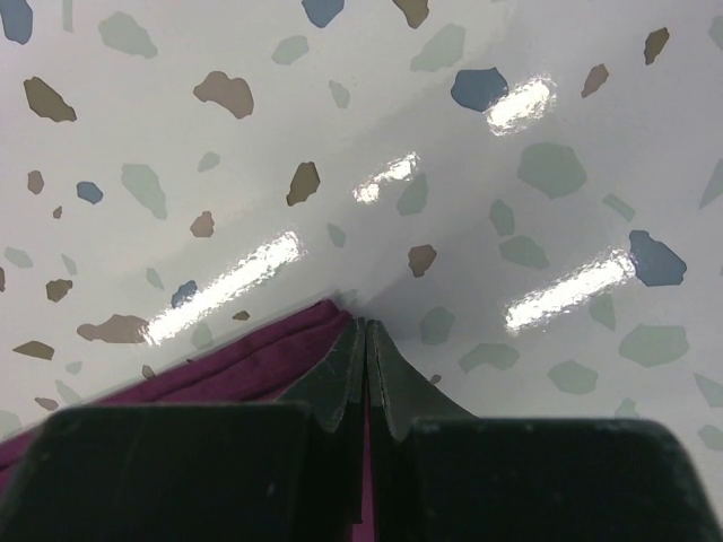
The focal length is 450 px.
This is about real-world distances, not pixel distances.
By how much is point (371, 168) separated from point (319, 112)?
0.02 meters

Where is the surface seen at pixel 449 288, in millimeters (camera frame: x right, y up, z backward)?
(26, -3, -146)

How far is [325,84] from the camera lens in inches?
5.27

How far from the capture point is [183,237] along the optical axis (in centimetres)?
15.4

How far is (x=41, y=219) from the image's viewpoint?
0.526 ft

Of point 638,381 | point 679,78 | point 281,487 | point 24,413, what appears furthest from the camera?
point 24,413

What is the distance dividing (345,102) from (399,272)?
56 mm

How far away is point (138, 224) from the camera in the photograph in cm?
15.5

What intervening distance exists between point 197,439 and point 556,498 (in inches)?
1.02

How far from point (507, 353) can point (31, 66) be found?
0.18 m

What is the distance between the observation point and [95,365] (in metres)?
0.17

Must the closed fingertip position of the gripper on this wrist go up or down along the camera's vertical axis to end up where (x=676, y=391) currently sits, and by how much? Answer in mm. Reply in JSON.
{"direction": "down", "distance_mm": 19}

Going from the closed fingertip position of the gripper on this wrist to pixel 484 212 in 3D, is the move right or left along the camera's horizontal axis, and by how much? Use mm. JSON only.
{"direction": "right", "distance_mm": 37}

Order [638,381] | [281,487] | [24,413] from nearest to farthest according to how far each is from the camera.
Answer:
1. [281,487]
2. [638,381]
3. [24,413]

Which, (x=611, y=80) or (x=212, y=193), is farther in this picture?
(x=212, y=193)

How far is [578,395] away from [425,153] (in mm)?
96

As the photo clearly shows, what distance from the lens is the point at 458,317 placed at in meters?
0.15

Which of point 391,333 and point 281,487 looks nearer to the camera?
point 281,487

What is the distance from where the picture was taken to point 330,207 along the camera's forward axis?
0.472 feet

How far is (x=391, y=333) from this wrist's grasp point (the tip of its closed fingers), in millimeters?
9

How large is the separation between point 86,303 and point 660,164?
0.20m

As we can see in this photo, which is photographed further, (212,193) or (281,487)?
(212,193)

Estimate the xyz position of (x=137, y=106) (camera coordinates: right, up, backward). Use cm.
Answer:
(-7.6, 5.6, -14.4)

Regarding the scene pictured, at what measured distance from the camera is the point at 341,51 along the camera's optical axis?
0.428 ft

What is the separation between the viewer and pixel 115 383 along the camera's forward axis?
17.6cm

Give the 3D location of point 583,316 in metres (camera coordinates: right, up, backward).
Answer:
(0.069, -0.012, -0.142)

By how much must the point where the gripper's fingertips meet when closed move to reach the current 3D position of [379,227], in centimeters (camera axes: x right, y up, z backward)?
(0.4, 3.4, 0.6)
